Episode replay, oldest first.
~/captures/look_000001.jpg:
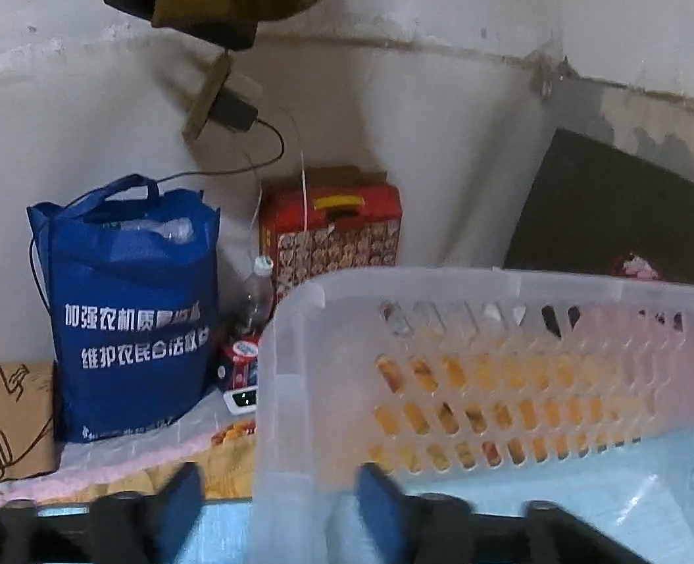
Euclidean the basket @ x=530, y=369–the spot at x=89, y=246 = 52.3 cm
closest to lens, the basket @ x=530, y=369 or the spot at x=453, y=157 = the basket @ x=530, y=369
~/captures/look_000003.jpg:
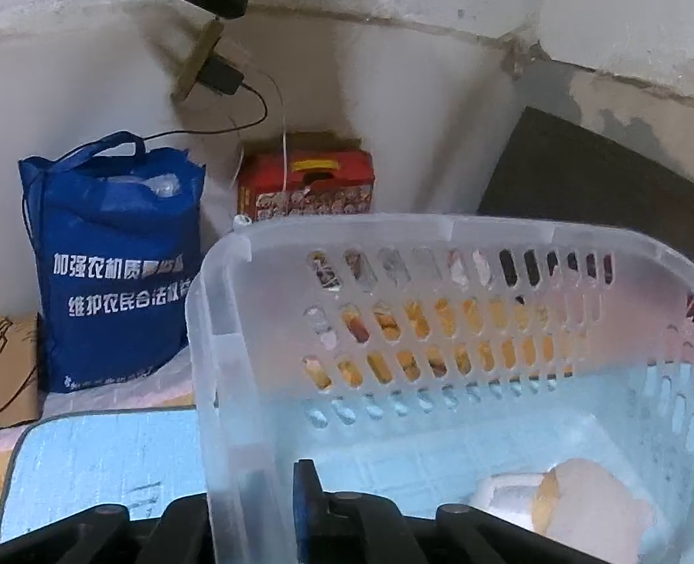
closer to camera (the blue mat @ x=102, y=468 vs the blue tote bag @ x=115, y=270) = the blue mat
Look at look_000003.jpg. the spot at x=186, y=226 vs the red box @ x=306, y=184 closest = the spot at x=186, y=226
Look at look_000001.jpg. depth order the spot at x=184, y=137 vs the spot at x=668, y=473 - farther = the spot at x=184, y=137
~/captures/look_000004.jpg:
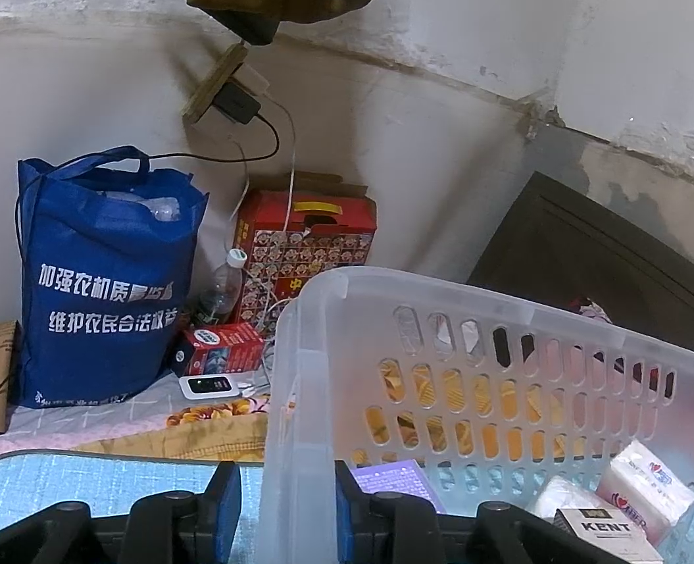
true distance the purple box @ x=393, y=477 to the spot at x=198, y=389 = 59.1 cm
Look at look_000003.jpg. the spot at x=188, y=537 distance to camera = 7.8 cm
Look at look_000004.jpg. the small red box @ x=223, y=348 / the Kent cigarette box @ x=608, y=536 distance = 69.8 cm
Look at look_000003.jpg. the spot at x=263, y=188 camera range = 82.2 cm
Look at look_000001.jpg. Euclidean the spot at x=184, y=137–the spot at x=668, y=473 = 70.9 cm
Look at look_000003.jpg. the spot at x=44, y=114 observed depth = 58.4 cm
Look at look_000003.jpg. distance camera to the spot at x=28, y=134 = 58.0 cm
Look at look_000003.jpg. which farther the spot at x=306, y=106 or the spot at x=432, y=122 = the spot at x=432, y=122
